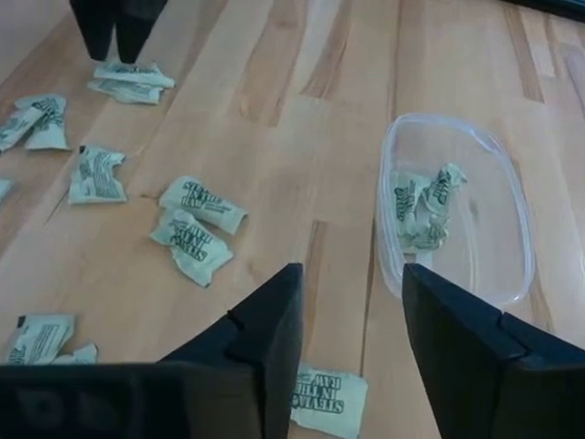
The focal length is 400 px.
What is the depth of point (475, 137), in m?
0.306
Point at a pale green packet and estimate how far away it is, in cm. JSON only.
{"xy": [200, 250], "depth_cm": 24.7}
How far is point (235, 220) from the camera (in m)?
0.258
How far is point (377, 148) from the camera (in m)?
0.334
